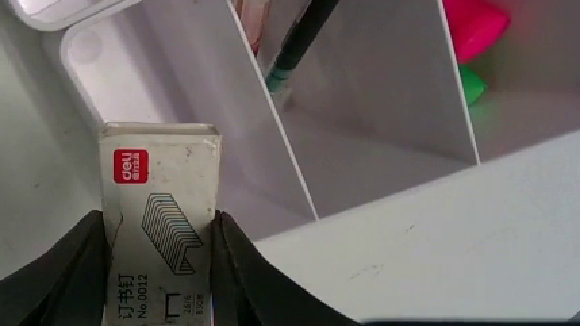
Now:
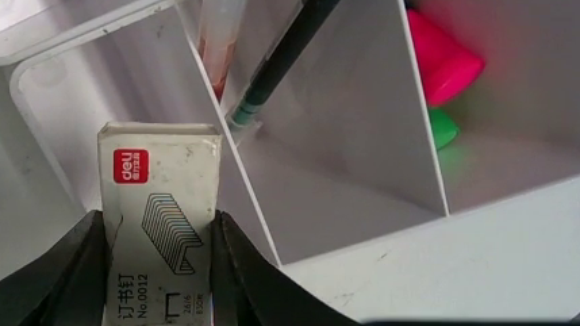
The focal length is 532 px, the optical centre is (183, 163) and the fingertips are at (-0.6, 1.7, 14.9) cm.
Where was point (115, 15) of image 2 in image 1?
out of view
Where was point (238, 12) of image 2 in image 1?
out of view
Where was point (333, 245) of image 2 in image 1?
[369, 197]
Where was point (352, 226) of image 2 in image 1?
[386, 180]
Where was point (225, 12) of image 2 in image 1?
out of view
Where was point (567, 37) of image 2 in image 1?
out of view
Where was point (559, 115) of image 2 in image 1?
out of view
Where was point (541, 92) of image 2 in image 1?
[567, 43]
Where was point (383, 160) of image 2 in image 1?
[414, 116]
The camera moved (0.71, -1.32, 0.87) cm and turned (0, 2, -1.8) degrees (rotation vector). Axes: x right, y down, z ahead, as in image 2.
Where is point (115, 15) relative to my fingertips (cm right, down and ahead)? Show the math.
Same point in image 1: out of view, so can't triangulate
Estimated depth ≈ 13.7 cm
Right of the camera = (x − centre x) × depth ÷ focal length = (115 − 183) × 13.7 ÷ 532 = -1.8 cm
Down from the camera = (y − centre y) × depth ÷ focal length = (15 − 163) × 13.7 ÷ 532 = -3.8 cm
Offset = (right, down, depth) − fingertips = (-1.8, -3.8, 13.7) − (-0.6, 1.7, 14.9) = (-1.2, -5.5, -1.2) cm
Between the fingers? no
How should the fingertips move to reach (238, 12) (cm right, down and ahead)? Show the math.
Same point in image 1: out of view, so can't triangulate
Estimated depth ≈ 13.2 cm
Right of the camera = (x − centre x) × depth ÷ focal length = (238 − 183) × 13.2 ÷ 532 = 1.4 cm
Down from the camera = (y − centre y) × depth ÷ focal length = (12 − 163) × 13.2 ÷ 532 = -3.7 cm
Offset = (right, down, depth) − fingertips = (1.4, -3.7, 13.2) − (-0.6, 1.7, 14.9) = (2.0, -5.4, -1.7) cm
Between the fingers? no
